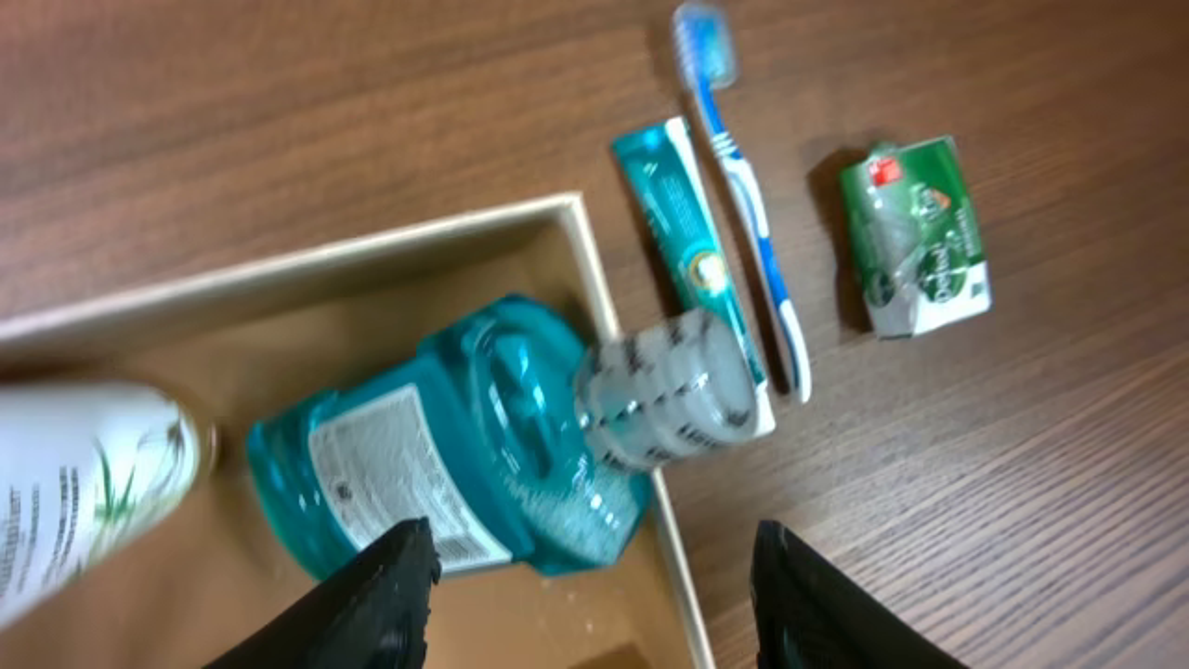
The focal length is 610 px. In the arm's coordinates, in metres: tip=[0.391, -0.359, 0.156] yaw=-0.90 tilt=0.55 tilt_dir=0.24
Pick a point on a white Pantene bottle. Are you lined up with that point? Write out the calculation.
White Pantene bottle: at (104, 448)
Spot straight below the gripper: (535, 480)
Error right in the picture: about -0.108 m
Error up in the picture: about 0.004 m
Picture right, in the arm's axes = (cos(yaw), sin(yaw)) = (cos(-0.90), sin(-0.90)) = (0.622, -0.783)
Picture up, in the arm's axes = (-sin(yaw), cos(yaw)) = (0.783, 0.622)
Move = error right * picture right + error up * picture up = -0.108 * (0.622, -0.783) + 0.004 * (0.783, 0.622) = (-0.064, 0.087) m
Goal = tip + move = (0.391, -0.359) + (-0.064, 0.087) = (0.327, -0.272) m
Length of the move = sqrt((-0.064)^2 + 0.087^2) = 0.108 m
Lined up (within 0.02 m)? 0.108 >= 0.02, so no
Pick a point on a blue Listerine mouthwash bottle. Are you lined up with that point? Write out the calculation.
Blue Listerine mouthwash bottle: at (448, 445)
Spot straight below the gripper: (535, 480)
Error right in the picture: about -0.021 m
Error up in the picture: about 0.006 m
Picture right, in the arm's axes = (cos(yaw), sin(yaw)) = (cos(-0.90), sin(-0.90)) = (0.622, -0.783)
Picture up, in the arm's axes = (-sin(yaw), cos(yaw)) = (0.783, 0.622)
Move = error right * picture right + error up * picture up = -0.021 * (0.622, -0.783) + 0.006 * (0.783, 0.622) = (-0.008, 0.020) m
Goal = tip + move = (0.391, -0.359) + (-0.008, 0.020) = (0.383, -0.339) m
Length of the move = sqrt((-0.008)^2 + 0.020^2) = 0.022 m
Lined up (within 0.02 m)? 0.022 >= 0.02, so no
